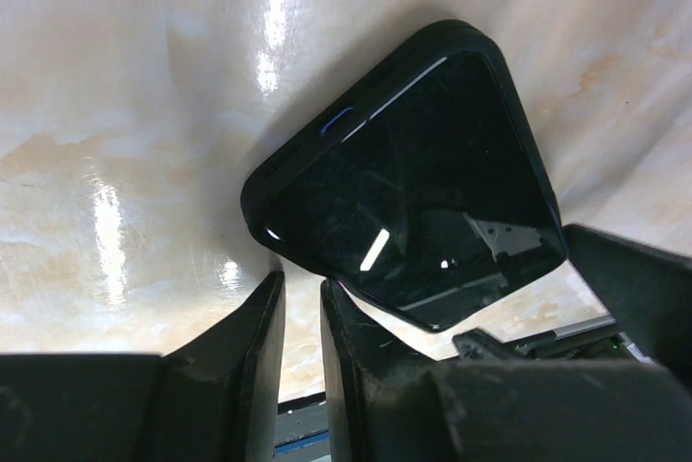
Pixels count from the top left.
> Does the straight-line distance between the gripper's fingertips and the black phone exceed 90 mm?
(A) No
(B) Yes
A
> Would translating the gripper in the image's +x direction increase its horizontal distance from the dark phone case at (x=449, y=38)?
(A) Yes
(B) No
B
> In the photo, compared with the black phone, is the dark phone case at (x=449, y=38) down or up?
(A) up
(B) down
A
